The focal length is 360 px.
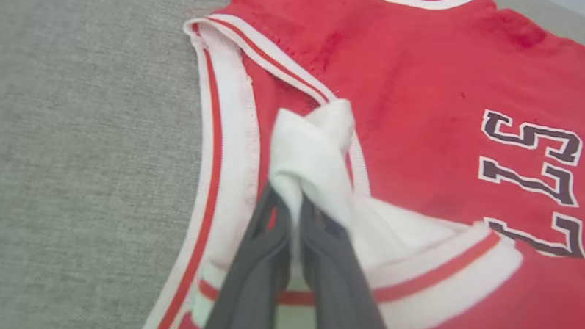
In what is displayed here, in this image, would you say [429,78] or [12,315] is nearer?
[12,315]

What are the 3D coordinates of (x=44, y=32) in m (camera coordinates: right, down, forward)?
(-0.111, -0.059, 0.163)

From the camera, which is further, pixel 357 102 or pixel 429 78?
pixel 429 78

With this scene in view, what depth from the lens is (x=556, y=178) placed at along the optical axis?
7.66 inches

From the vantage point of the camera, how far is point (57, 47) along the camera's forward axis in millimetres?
161

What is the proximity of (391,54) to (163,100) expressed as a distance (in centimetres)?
12.7

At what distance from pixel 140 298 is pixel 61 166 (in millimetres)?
58

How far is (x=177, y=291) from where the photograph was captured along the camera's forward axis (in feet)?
0.41

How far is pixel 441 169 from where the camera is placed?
0.18m

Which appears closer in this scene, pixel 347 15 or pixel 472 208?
pixel 472 208

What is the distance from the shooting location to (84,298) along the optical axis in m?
0.12

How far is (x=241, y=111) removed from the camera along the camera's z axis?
16.2 cm

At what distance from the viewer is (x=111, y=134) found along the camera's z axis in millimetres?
147

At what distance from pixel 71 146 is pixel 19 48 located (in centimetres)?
5.6

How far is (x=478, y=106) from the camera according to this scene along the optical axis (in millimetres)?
206

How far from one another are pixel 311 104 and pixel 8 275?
5.17 inches

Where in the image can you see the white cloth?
(316,154)

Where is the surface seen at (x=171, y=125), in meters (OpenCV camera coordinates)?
(-0.051, -0.017, 0.154)
